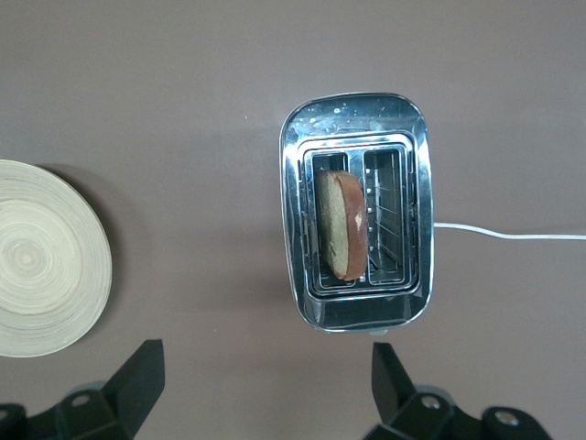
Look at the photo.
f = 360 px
[request] Tell me the width of the toaster @ (355, 310) in the real world. Roughly is fine.
[reply] The width of the toaster @ (355, 310) is 0.15 metres.
[request] The length of the toaster @ (355, 310) is what? Roughly is fine.
[reply] The actual length of the toaster @ (355, 310) is close to 0.25 metres.
[request] Range to the toaster @ (355, 310)? Roughly is fine.
[reply] Relative to the camera, the toaster @ (355, 310) sits at a depth of 0.38 metres.
[request] how far the toaster @ (355, 310) from the plate @ (40, 258)
Roughly is fine.
[reply] A string stretched from the toaster @ (355, 310) to the plate @ (40, 258) would measure 0.50 metres.
